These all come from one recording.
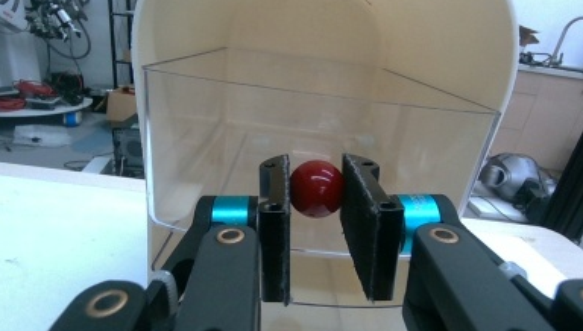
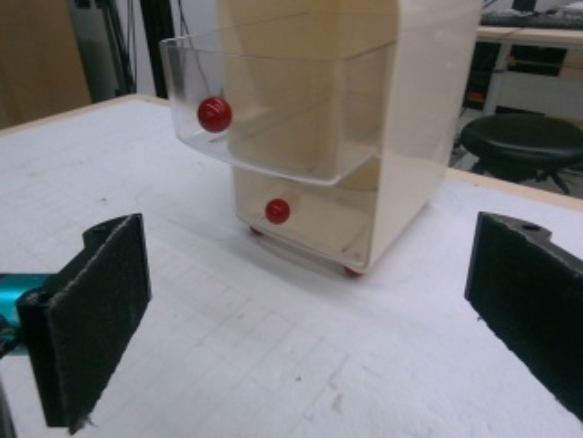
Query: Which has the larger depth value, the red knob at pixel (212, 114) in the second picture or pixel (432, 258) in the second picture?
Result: pixel (432, 258) in the second picture
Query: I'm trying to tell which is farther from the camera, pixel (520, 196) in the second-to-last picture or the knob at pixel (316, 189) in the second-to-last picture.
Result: pixel (520, 196) in the second-to-last picture
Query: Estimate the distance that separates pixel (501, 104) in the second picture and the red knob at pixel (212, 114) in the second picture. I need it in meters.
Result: 1.94
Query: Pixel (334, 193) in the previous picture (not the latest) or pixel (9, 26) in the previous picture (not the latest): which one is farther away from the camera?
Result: pixel (9, 26) in the previous picture (not the latest)
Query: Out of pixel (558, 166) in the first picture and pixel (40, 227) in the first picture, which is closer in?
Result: pixel (40, 227) in the first picture
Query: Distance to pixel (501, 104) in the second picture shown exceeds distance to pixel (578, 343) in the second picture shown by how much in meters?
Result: 1.75
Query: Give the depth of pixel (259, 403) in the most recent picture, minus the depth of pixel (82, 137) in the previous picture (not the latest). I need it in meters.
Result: -2.10
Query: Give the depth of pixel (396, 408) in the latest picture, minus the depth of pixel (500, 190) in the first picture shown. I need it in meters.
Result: -1.78
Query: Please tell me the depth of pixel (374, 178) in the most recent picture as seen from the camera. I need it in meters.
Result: 0.24
